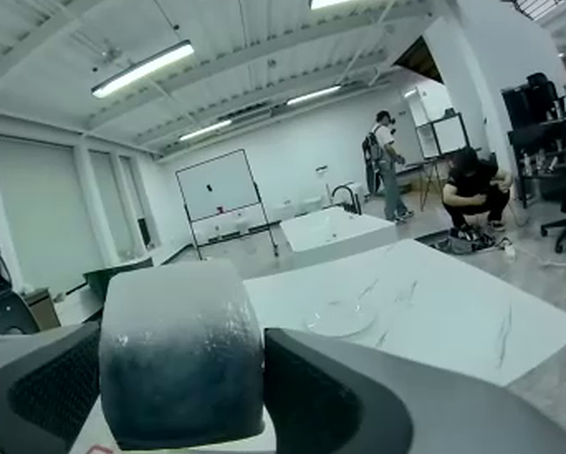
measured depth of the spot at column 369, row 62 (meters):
4.674
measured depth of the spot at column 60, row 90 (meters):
1.896
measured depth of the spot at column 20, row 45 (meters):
0.979
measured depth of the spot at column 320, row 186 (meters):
5.548
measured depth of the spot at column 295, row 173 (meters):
5.441
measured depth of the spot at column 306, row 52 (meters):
3.847
